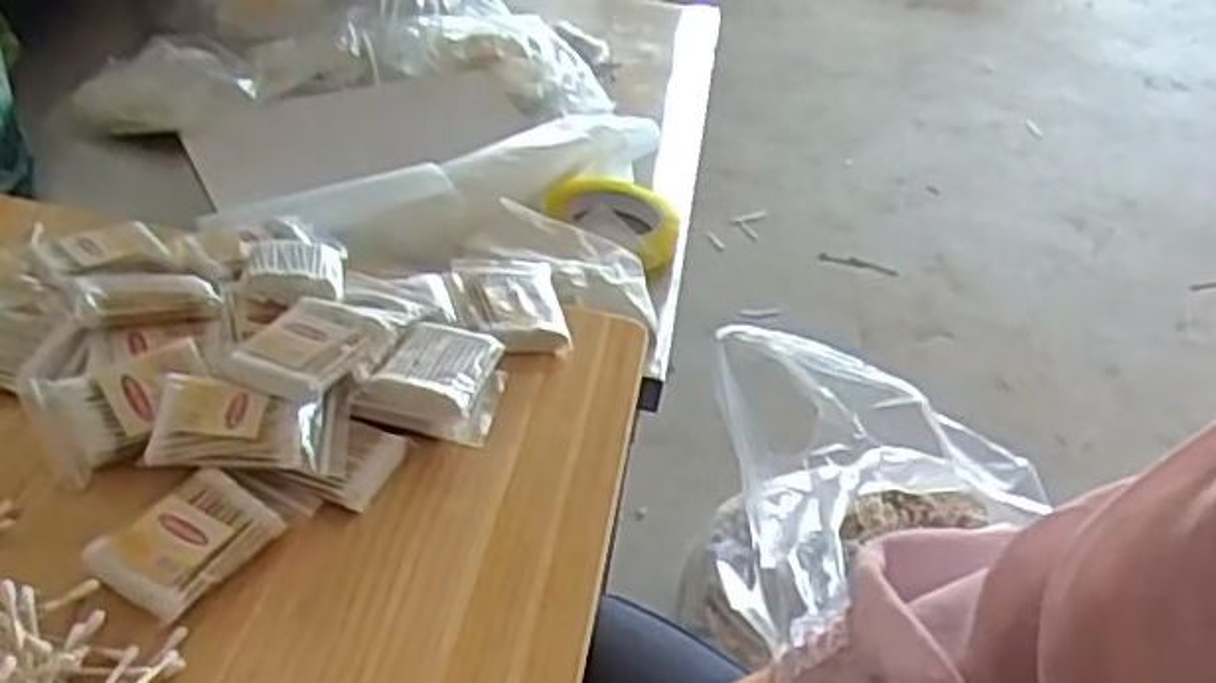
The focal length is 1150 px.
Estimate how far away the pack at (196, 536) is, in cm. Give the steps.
Edges: (116, 593), (244, 488)
Real size: about 7.8 cm
Size in the image = sqrt((244 - 116)^2 + (593 - 488)^2) = 166 px
Depth = focal length * real size / size in the image = 1150 * 7.8 / 166 = 54.0 cm
